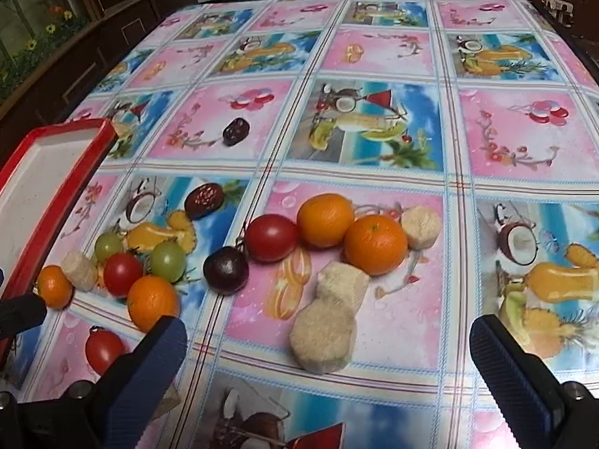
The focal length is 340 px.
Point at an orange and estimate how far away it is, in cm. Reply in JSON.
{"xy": [326, 217], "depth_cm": 19.1}
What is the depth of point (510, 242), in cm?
19.6
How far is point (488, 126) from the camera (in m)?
0.26
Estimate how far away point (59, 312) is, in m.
0.20
